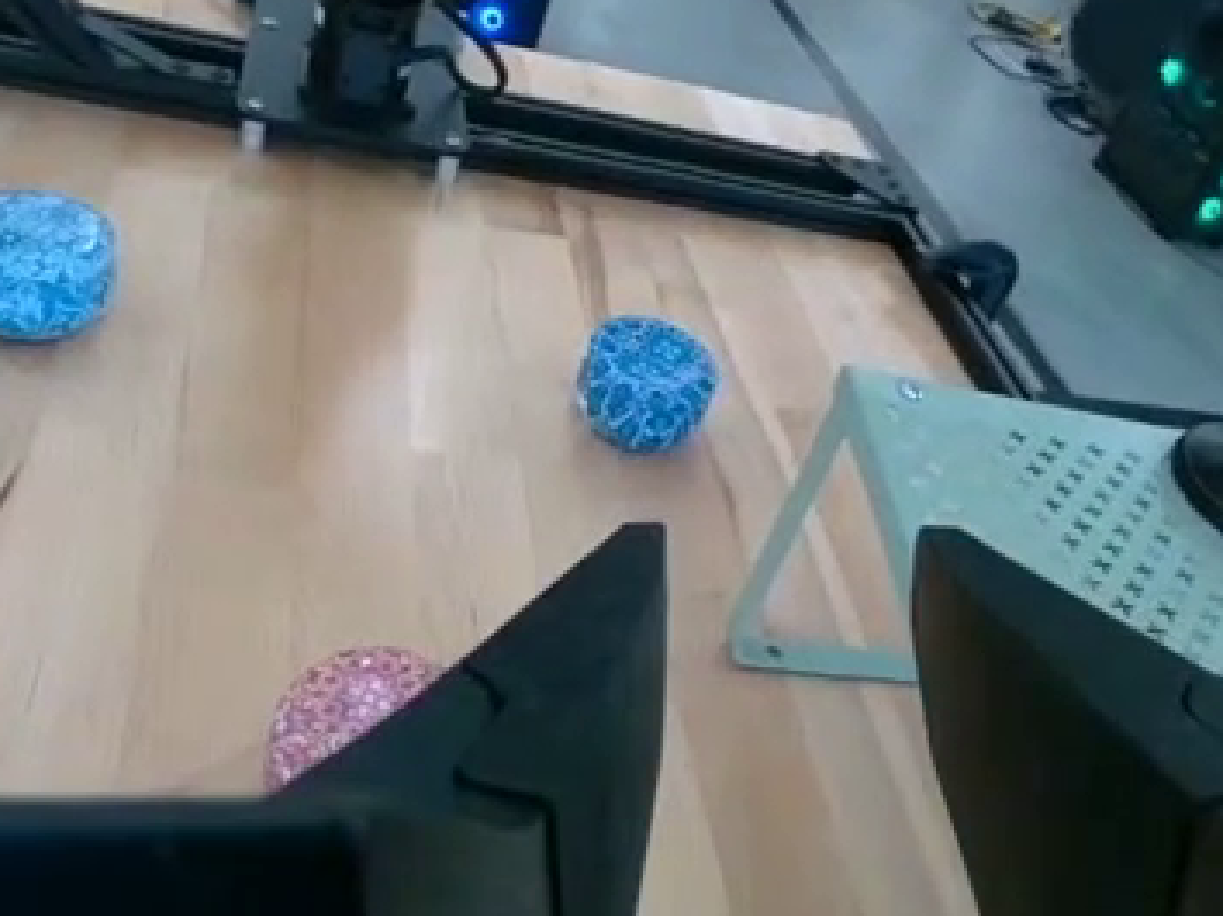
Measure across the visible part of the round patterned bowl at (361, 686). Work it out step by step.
Physical size ≈ 4.9 cm
Edge pixels: (268, 751), (407, 650)
Size in the image = sqrt((407 - 268)^2 + (751 - 650)^2) = 172 px
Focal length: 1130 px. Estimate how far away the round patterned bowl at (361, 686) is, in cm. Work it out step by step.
Distance from the camera = focal length * physical size / size in the image = 1130 * 4.9 / 172 = 32.2 cm
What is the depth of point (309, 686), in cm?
33.1
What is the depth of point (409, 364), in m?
0.52
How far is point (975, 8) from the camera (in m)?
4.67
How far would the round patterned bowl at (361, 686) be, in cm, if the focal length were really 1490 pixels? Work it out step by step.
Distance from the camera = focal length * physical size / size in the image = 1490 * 4.9 / 172 = 42.4 cm
